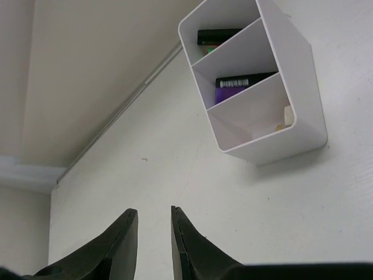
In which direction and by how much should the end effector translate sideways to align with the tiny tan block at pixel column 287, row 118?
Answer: Right 4.8 inches
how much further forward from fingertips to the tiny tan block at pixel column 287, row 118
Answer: About 5.5 inches
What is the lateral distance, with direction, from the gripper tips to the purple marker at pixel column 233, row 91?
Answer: Right 3.3 inches
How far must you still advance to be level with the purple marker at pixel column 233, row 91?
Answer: About 7.9 inches
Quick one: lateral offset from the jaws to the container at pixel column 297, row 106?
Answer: Right 5.1 inches
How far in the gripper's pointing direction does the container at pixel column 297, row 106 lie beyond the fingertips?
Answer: About 5.6 inches
